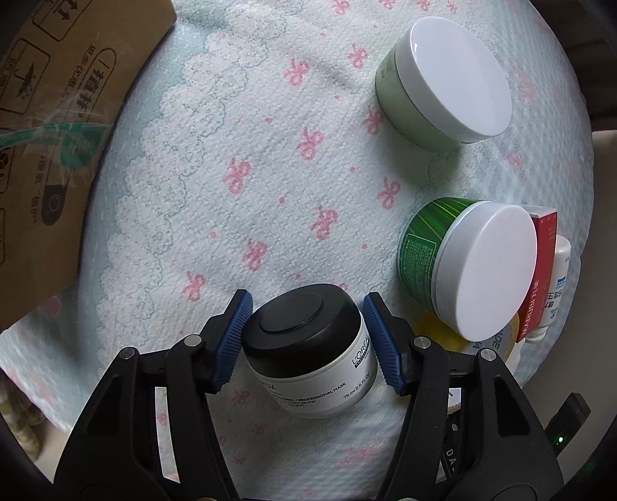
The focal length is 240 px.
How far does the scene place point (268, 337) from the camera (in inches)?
3.35

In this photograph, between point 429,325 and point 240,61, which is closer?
point 240,61

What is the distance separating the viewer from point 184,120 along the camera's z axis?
9.3 cm

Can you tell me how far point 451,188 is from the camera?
0.124 meters

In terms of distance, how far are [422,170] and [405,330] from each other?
0.289ft

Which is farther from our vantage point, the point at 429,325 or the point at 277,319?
the point at 429,325

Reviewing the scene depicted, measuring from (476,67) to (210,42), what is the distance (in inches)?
5.38

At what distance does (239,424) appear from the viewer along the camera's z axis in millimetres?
128

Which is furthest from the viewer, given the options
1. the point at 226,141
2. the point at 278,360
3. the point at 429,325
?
the point at 429,325

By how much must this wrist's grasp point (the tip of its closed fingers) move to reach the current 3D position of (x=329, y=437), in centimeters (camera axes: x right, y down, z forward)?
(1.7, 12.8, 1.0)

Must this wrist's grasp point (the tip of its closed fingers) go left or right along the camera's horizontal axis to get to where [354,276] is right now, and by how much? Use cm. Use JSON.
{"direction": "right", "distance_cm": 2.4}

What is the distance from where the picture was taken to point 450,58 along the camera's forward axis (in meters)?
0.071

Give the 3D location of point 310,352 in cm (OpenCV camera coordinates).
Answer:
(0.1, 3.9, 7.4)

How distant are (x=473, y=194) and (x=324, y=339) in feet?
0.433

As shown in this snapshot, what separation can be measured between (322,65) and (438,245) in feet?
0.346

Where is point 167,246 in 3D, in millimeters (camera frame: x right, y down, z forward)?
(-69, 5, 102)

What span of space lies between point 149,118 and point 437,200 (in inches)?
6.37

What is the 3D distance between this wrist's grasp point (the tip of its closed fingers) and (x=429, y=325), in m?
0.082

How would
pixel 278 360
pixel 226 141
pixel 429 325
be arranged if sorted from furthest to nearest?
pixel 429 325
pixel 226 141
pixel 278 360

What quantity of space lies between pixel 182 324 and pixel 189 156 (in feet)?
0.283

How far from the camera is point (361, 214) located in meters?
0.117

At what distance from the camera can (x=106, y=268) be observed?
95 mm

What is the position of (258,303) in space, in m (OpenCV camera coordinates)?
(-0.025, 0.034, 0.115)

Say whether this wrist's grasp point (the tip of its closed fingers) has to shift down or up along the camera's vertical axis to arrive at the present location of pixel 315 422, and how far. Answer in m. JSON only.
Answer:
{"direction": "down", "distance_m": 0.104}

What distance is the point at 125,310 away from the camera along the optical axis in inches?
3.92

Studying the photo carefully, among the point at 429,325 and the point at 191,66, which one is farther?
the point at 429,325

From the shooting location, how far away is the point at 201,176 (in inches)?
3.93
